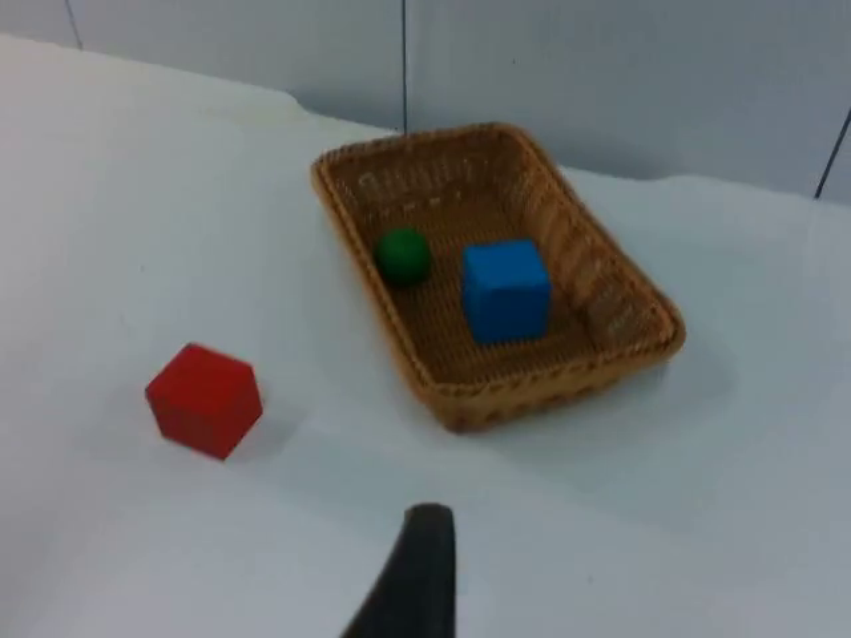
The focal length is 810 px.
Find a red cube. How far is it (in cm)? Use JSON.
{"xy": [202, 398], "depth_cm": 49.5}
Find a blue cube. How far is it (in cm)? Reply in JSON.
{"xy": [507, 286], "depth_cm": 54.1}
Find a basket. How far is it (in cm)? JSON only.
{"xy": [471, 185], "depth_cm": 70.3}
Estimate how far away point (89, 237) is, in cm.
68.2
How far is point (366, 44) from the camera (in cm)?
78.9
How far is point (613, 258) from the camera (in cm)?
57.4
